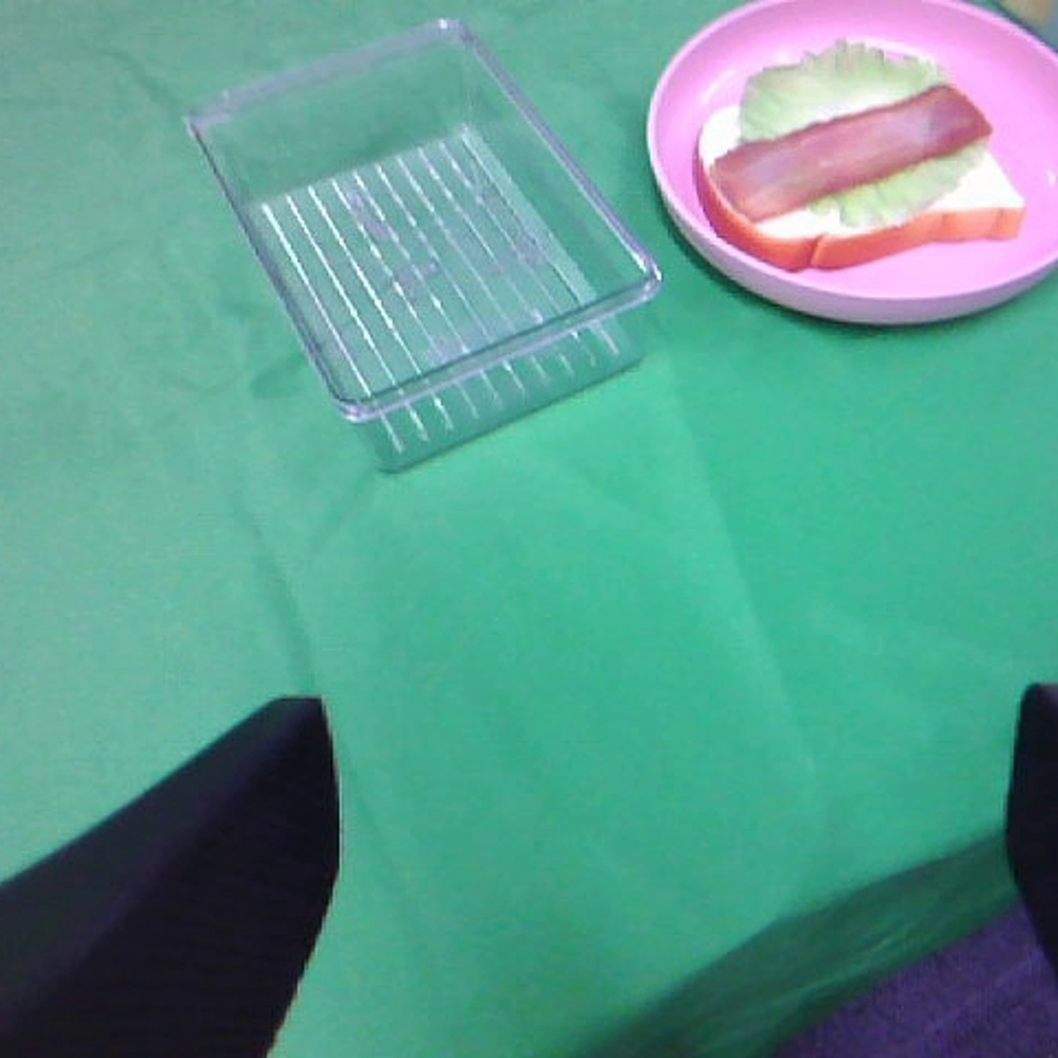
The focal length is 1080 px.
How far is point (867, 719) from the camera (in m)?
0.375
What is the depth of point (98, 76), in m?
0.565
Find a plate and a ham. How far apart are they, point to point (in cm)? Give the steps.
Plate: at (1054, 144), depth ≈ 51.8 cm
Ham: at (765, 177), depth ≈ 48.0 cm
Gap in the image plane ≈ 14.2 cm
Depth gap = 51.8 - 48.0 = 3.8 cm
Total distance = √(gap in the image plane² + depth gap²) = √(14.2² + 3.8²) = 14.7 cm
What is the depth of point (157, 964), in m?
0.081
